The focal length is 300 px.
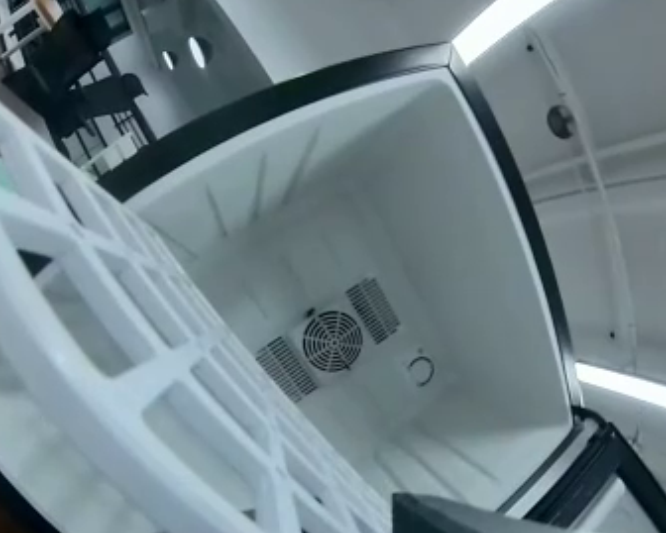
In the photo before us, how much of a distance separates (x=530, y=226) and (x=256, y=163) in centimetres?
21.2

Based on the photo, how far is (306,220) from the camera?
1.239 ft

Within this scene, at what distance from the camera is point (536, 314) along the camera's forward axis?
0.759 ft

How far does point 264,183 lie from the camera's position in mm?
244

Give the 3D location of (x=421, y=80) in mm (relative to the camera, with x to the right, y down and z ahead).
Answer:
(58, -136, 203)

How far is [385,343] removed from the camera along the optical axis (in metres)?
0.40

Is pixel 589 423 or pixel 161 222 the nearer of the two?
pixel 161 222

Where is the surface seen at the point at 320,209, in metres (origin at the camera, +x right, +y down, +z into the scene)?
(-0.016, -0.072, 0.384)

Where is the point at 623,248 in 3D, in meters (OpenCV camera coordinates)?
(2.163, -0.283, 1.728)

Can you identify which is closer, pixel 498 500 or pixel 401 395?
pixel 498 500

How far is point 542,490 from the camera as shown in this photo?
0.19m

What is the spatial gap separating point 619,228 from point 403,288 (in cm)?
242.1

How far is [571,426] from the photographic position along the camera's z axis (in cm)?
23.1

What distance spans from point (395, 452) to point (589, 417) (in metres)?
0.25

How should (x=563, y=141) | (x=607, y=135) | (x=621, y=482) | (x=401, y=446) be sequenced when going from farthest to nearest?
(x=563, y=141), (x=607, y=135), (x=401, y=446), (x=621, y=482)

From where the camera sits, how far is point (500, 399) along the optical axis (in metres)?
0.32

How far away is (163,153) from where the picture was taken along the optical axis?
0.506ft

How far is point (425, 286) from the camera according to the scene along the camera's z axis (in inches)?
14.97

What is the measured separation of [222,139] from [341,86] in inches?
3.12

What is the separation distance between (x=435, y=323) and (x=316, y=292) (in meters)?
0.17

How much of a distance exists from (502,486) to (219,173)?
0.36 m

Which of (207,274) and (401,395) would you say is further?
(401,395)

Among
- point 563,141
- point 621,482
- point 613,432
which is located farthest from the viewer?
point 563,141
